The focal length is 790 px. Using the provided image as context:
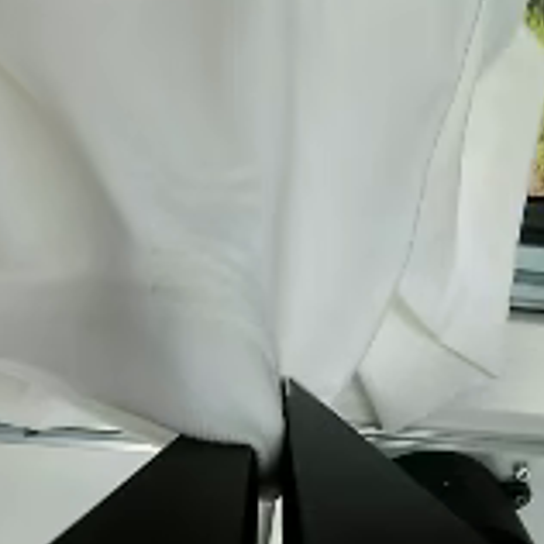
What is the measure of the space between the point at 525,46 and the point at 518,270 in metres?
0.123

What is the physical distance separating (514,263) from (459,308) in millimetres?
41

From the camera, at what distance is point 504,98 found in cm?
41.8

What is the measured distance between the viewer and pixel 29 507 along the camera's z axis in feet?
1.591

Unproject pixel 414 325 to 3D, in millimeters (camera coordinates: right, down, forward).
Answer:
(81, 30, 447)

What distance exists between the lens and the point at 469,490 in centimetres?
43.5

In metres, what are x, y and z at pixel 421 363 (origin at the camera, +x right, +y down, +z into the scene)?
(0.087, 0.053, 0.459)

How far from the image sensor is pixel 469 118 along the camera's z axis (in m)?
0.419

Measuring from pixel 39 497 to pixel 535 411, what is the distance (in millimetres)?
310

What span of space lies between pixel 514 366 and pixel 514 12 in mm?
199

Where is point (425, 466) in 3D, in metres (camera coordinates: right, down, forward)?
(0.090, 0.115, 0.461)

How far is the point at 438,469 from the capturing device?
456 millimetres

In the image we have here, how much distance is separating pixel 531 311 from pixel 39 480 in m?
0.313

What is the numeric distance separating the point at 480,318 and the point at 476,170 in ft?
0.282

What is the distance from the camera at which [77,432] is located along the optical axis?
0.469 meters

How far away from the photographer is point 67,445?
0.471 metres

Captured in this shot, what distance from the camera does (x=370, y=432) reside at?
47.2 cm

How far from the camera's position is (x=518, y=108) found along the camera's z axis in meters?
0.420
